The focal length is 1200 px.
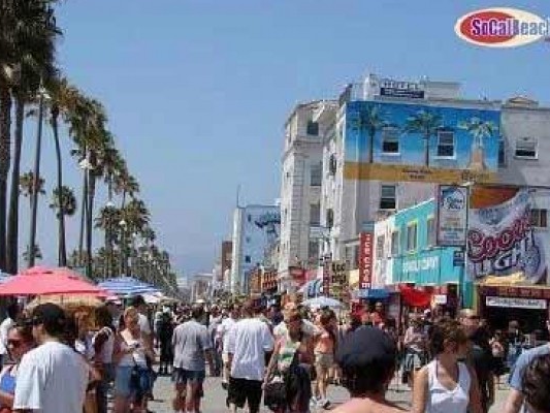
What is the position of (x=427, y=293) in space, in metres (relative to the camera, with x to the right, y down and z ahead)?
(5.39, 3.08, 42.51)

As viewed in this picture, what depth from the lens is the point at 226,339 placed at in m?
17.3

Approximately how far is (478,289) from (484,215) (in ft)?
10.5

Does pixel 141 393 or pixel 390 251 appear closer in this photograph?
pixel 141 393

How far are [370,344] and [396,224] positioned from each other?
4846cm

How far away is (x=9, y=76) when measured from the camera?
3372 cm

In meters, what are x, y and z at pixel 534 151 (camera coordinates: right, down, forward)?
(13.91, -2.97, 64.62)

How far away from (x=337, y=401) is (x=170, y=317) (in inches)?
483

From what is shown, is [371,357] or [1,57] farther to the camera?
[1,57]

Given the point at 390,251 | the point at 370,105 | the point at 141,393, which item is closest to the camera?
the point at 141,393

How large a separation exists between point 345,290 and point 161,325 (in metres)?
28.1

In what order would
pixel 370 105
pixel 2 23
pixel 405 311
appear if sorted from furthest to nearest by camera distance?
pixel 370 105 → pixel 405 311 → pixel 2 23

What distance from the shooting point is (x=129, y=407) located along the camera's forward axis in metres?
15.5

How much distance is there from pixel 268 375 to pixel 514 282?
23554 millimetres

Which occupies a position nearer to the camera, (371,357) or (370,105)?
(371,357)

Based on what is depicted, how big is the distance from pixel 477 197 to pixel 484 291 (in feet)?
12.9

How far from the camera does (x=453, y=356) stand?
8440mm

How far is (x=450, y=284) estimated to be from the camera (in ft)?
131

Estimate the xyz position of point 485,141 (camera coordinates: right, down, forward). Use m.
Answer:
(11.24, -3.44, 64.26)

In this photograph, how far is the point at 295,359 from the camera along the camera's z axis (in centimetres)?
1418

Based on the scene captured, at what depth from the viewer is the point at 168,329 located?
31.5 metres

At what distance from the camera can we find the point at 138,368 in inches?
611

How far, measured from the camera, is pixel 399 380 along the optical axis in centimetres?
2949
